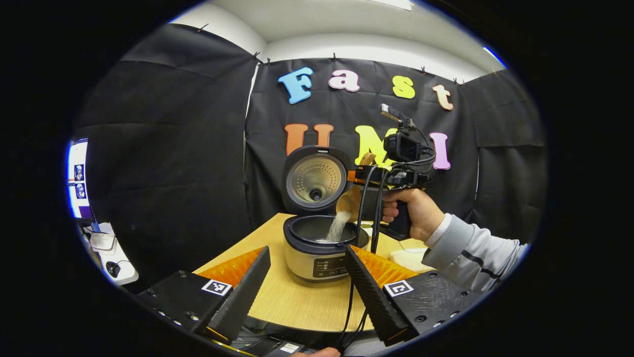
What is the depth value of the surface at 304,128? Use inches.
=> 38
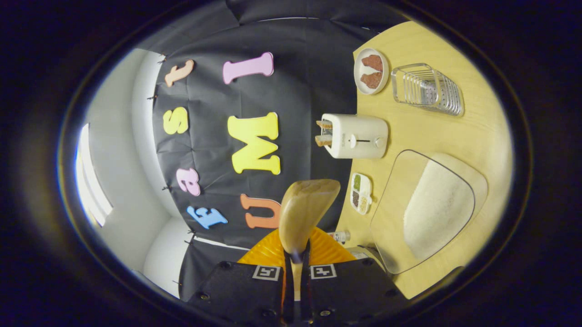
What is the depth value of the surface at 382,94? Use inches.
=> 14
